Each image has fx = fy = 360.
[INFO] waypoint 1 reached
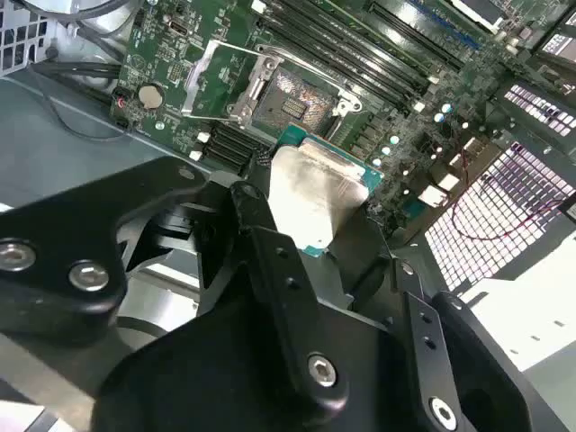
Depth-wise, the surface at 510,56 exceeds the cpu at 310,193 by 8 cm.
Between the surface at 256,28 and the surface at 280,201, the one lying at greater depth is the surface at 256,28.
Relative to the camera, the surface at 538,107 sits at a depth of 25 cm.
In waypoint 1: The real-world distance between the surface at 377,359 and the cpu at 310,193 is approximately 8 cm.
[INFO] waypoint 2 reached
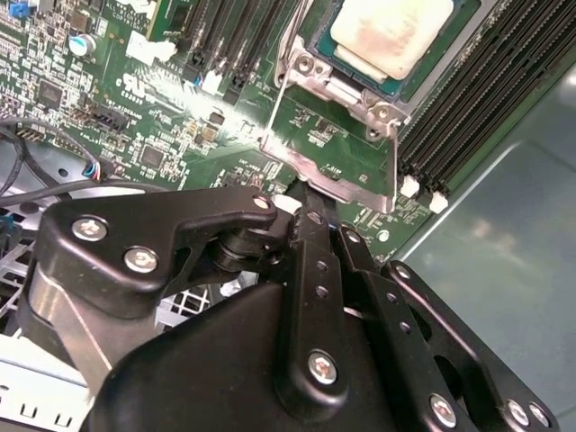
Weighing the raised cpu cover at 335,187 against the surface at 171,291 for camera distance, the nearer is the surface at 171,291.
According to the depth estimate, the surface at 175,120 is 19 cm from the camera.
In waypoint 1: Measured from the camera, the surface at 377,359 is 8 cm away.
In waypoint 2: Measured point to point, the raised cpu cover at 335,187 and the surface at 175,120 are 10 cm apart.
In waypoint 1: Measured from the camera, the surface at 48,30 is 29 cm away.
